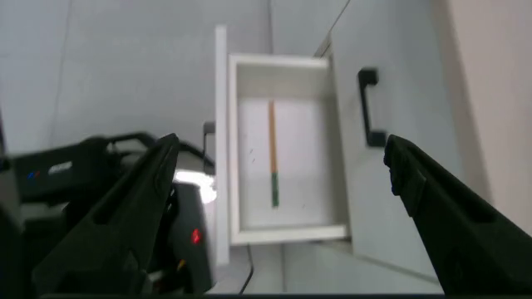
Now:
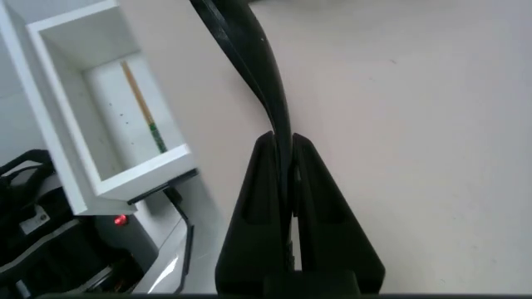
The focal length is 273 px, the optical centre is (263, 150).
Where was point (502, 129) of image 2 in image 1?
out of view
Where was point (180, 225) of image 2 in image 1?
[244, 265]
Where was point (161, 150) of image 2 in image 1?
[273, 203]
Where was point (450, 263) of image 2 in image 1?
out of view
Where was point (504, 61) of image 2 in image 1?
out of view
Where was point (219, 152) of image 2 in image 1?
out of view
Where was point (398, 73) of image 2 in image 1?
out of view
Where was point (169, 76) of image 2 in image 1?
out of view
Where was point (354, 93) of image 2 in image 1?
out of view
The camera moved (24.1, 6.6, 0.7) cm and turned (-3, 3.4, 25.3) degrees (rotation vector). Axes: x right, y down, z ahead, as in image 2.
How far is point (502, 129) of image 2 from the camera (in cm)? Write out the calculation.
Match in image 1: out of view, so can't triangulate
Depth by eye ≈ 18.9 cm
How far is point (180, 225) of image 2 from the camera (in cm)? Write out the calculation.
Match in image 1: (244, 265)
Lens distortion: small
Corrected for the turn = (244, 265) rotated by (3, -3.4, -25.3) degrees = (276, 250)
Shift in x = 276 − 180 = 96 px
Pixels from centre = 276 − 263 = 13 px
Depth = (focal length × move right − pixels from centre × move ahead) / shift = (273 × 24.1 − 13 × 0.7) / 96 = (6579.3 − 9.1) / 96 = 6570.2 / 96 = 68.4 cm
